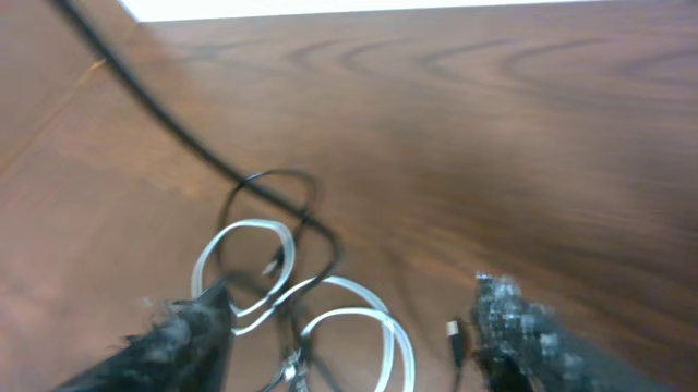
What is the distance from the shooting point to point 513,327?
0.072 m

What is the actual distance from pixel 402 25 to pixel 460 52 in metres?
0.104

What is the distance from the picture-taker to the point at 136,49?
0.721 meters

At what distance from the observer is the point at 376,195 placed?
1.154 ft

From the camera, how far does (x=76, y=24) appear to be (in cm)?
70.3

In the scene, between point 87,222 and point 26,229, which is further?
point 26,229

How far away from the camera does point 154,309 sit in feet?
1.222

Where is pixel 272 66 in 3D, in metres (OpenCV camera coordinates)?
(-0.110, -0.190, 0.526)

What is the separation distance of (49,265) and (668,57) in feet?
2.422

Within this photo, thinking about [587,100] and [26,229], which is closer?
[587,100]

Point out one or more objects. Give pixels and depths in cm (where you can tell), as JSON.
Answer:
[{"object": "dark wood-grain table", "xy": [491, 131], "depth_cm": 34.5}, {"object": "thin white looped cable", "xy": [251, 227]}]

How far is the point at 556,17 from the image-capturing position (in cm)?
38.8

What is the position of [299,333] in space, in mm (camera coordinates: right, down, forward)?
(-40, 121, 307)

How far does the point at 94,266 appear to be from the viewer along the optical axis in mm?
436

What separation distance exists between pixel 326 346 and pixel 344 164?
184 millimetres

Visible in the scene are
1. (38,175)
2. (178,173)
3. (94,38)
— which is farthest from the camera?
(94,38)

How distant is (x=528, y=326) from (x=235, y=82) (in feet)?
1.797

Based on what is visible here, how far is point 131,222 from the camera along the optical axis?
454mm
